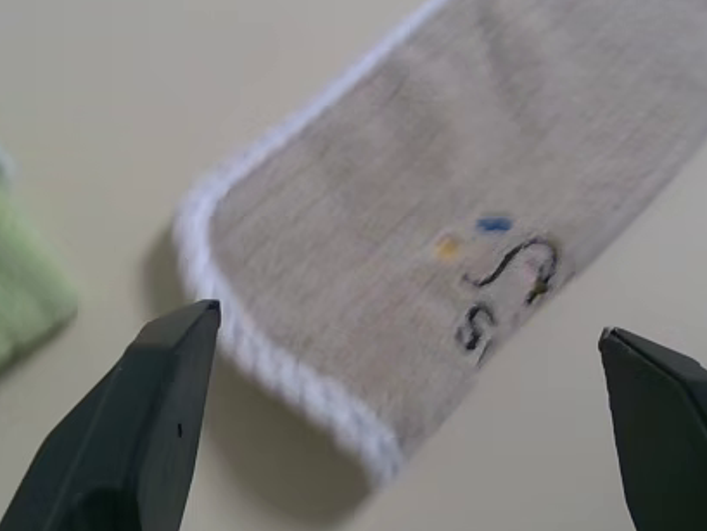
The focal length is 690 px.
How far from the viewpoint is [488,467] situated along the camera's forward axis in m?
0.201

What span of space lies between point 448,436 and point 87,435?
0.141 metres

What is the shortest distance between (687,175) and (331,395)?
0.156 m

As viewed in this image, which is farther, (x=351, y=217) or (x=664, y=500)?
(x=351, y=217)

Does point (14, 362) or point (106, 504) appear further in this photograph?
point (14, 362)

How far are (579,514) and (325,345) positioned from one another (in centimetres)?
8.9

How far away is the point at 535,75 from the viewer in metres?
0.256

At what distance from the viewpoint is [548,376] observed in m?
0.214

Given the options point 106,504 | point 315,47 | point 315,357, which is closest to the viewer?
point 106,504

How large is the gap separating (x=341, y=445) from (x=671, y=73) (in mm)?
183

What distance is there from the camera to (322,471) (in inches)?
7.86

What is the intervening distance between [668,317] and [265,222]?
0.135 m

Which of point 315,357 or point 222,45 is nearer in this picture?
point 315,357

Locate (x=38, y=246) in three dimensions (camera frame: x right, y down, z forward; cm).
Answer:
(-10.3, -0.6, 22.4)

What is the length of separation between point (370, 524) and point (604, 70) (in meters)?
0.183

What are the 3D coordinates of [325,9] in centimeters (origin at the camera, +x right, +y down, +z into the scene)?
(-1.1, -10.4, 28.6)

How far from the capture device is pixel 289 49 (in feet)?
0.903

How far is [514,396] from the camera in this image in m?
0.211

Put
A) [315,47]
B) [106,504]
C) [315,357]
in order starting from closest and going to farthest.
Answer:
[106,504]
[315,357]
[315,47]

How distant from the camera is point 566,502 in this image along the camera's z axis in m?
0.196

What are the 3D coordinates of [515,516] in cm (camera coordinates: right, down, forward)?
(4.7, 7.3, 19.4)

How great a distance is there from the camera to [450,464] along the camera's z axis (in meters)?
0.201

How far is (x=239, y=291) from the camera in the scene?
0.208 meters
